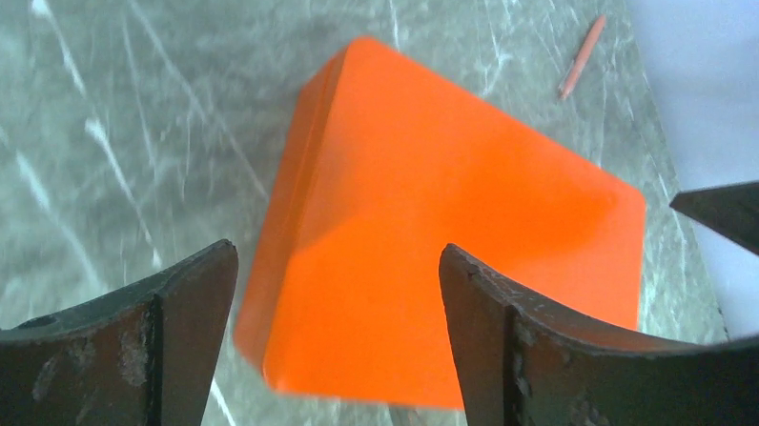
**Question:** L/R offset to the orange box at x=415, y=171 from the tips?
[a] left 0.04 m [b] right 0.04 m
**Answer:** b

**Question:** Would the hand remain short of the orange box at x=415, y=171 following a 0.039 m forward move along its axis?
[a] No [b] Yes
**Answer:** b

